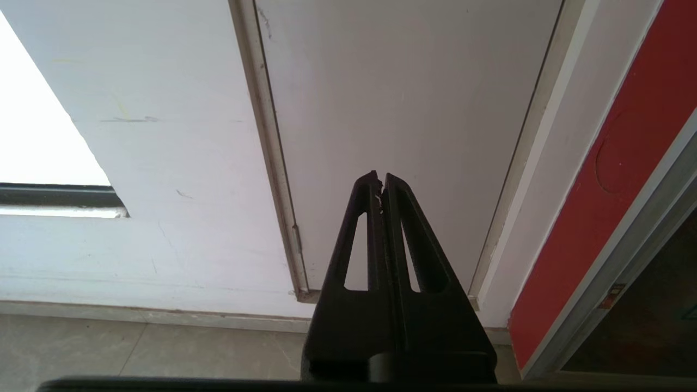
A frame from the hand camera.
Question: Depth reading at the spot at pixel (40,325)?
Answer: Approximately 51.5 inches

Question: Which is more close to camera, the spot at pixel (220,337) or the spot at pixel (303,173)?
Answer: The spot at pixel (303,173)

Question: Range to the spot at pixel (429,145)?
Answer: Approximately 29.6 inches

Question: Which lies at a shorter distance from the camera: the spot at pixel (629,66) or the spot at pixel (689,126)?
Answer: The spot at pixel (689,126)

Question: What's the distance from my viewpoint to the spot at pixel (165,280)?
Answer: Approximately 44.3 inches

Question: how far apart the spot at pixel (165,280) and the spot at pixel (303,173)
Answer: Approximately 25.6 inches

